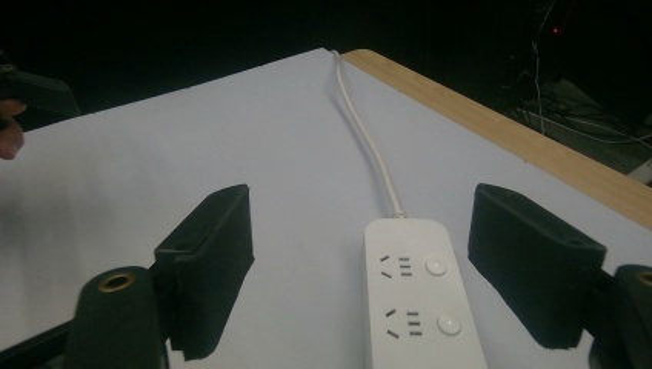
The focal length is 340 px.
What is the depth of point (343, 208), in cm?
32.2
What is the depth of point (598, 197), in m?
0.333
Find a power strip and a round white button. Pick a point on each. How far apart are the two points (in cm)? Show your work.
Power strip: pixel (422, 334), depth ≈ 20.5 cm
Round white button: pixel (449, 325), depth ≈ 20.7 cm
Gap in the image plane ≈ 1.9 cm
Depth gap = 20.7 - 20.5 = 0.2 cm
Straight-line distance = sqrt(gap in the image plane^2 + depth gap^2) = sqrt(1.9^2 + 0.2^2) = 1.9 cm
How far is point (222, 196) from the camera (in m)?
0.091
